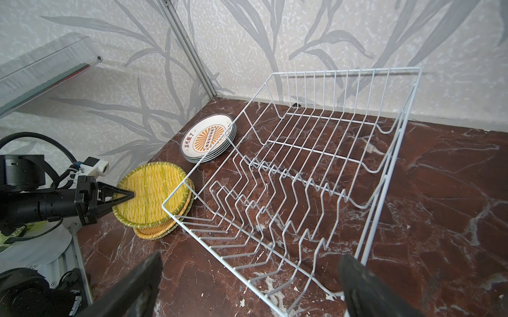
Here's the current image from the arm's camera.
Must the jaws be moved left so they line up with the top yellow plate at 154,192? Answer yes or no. yes
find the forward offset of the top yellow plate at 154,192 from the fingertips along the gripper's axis The top yellow plate at 154,192: 315 millimeters.
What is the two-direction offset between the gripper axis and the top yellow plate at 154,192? You'd move 248 millimeters to the left and 191 millimeters down.
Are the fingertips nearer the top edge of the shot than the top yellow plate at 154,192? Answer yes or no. No.
